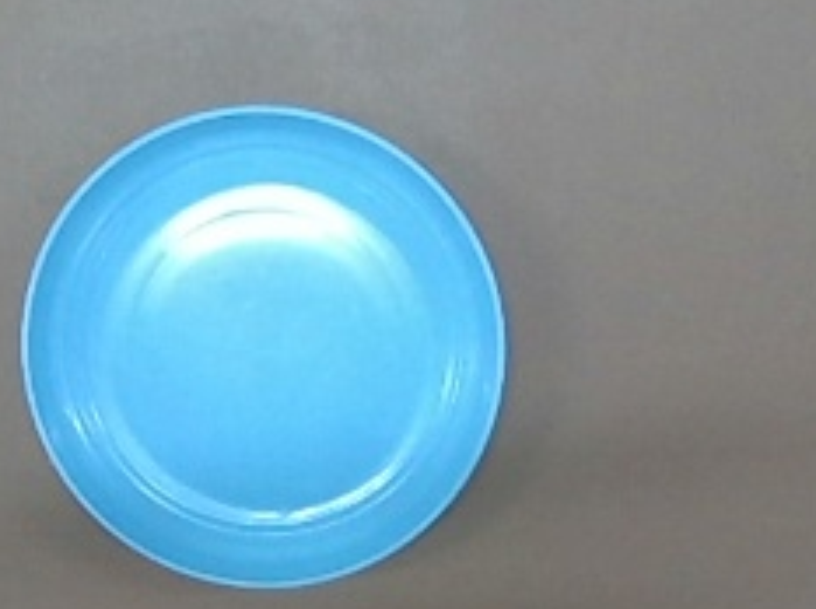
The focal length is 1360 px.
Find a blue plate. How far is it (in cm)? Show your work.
Location: (260, 316)
Edges: (22, 348), (502, 348)
Apparent span = 502 − 22 = 480 px
True span ≈ 19.7 cm
Distance = focal length × true span / apparent span = 1360 × 19.7 / 480 = 55.8 cm
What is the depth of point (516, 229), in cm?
57.4
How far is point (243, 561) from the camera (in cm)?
58.1
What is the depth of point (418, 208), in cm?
55.5
